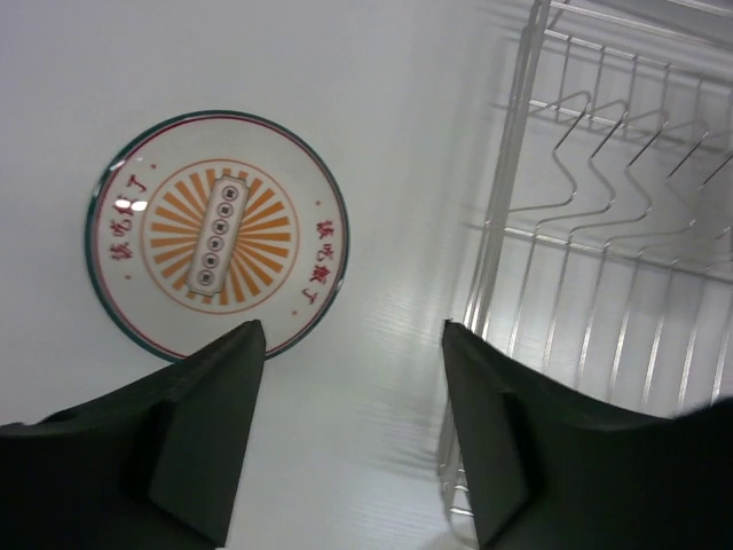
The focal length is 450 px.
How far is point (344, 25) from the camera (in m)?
0.380
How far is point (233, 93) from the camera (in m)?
0.368
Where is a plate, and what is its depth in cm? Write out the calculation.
Position in the image: (218, 224)
Opposite edges: (85, 238), (347, 231)
Apparent size = √((347 − 85)² + (238 − 231)²) = 262 px
True size ≈ 19.7 cm
Depth = focal length × true size / apparent size = 450 × 19.7 / 262 = 33.8 cm
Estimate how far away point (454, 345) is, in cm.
13.0
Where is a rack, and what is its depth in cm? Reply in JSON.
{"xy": [601, 285], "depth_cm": 38.0}
